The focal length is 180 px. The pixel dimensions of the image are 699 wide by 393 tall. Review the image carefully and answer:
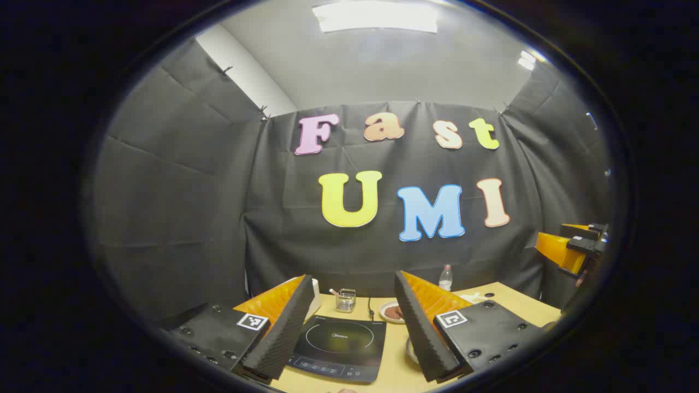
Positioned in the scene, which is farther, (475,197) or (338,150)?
(338,150)

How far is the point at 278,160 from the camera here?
3.586 feet

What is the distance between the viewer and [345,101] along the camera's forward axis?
242.5cm

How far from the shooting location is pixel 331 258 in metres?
0.889

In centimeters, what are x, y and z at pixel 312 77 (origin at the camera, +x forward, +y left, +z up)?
(193.0, 54.4, 204.0)

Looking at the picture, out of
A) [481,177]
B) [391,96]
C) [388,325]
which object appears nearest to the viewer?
[388,325]

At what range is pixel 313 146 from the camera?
42.87 inches

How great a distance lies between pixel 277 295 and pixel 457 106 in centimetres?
160.3

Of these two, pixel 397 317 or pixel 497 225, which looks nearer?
pixel 397 317

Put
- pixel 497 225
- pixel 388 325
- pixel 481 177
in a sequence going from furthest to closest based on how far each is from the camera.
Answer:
pixel 481 177, pixel 497 225, pixel 388 325

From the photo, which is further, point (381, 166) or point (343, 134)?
point (343, 134)

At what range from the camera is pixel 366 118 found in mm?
1095

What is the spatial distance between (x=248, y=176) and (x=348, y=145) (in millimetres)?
715

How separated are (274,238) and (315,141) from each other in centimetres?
75.8

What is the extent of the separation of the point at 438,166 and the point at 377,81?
2036mm

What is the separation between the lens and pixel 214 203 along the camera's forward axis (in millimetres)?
779

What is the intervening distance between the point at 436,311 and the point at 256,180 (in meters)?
1.203

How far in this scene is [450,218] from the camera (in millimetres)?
830

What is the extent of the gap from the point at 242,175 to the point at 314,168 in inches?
19.88

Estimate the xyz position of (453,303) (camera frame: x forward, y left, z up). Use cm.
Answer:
(7.5, -6.5, -7.3)

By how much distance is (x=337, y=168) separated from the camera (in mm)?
1010

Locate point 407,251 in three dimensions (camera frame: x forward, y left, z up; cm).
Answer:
(83.2, -30.4, -30.7)

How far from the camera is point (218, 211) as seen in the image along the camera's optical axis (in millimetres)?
796
